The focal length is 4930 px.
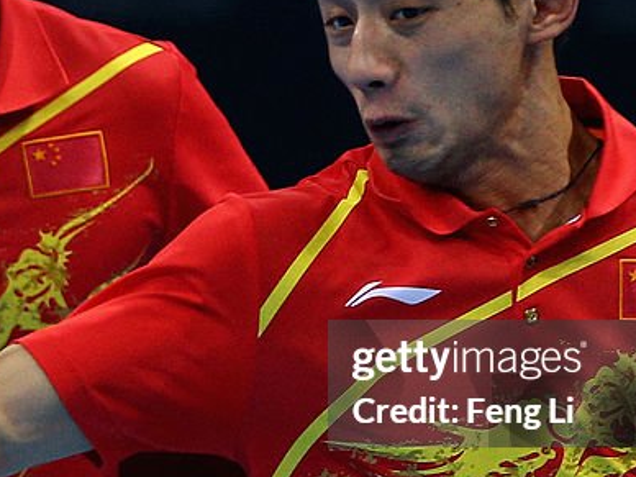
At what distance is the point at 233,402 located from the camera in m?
7.02

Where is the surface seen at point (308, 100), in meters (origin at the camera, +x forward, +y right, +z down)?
(15.95, -0.03, -0.45)

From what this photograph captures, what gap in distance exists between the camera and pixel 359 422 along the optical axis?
7051mm

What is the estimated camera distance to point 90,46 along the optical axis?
862cm

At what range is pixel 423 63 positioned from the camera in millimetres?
6995

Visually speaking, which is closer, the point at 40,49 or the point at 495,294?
the point at 495,294

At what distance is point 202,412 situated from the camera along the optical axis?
6.98 metres

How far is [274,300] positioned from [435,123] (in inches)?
13.6

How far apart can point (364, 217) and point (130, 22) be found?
345 inches

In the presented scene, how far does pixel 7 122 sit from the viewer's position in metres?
8.37

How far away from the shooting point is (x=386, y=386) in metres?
7.06

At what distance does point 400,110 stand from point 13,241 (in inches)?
54.7

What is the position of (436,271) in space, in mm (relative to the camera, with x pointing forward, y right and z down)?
(7095, 171, 47)

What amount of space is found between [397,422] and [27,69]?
1.62 meters

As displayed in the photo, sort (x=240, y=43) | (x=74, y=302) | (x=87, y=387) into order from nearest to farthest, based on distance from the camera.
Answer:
(x=87, y=387), (x=74, y=302), (x=240, y=43)

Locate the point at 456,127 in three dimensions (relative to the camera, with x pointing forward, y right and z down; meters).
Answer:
(7.09, 0.20, -0.16)

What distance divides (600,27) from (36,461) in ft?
31.0

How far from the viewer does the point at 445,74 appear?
7.02 m

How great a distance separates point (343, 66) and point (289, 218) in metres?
0.26

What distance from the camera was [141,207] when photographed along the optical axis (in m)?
8.38

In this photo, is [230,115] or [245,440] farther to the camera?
[230,115]

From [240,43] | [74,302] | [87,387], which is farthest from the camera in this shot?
[240,43]

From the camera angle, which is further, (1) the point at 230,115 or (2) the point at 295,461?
(1) the point at 230,115
